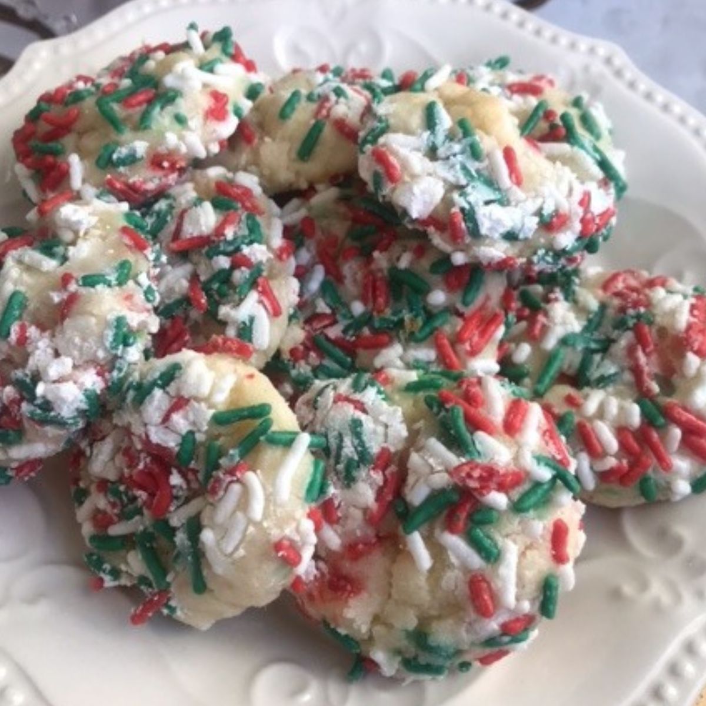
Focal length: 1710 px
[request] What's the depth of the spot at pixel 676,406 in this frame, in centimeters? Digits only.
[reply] 25.8
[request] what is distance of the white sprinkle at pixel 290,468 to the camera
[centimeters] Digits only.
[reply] 23.3
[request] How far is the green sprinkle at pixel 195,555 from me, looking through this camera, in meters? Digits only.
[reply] 0.239
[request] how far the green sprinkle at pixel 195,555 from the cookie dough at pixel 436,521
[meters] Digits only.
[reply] 0.034
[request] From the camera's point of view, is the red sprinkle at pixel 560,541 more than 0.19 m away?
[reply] Yes
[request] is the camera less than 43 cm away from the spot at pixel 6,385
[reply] Yes
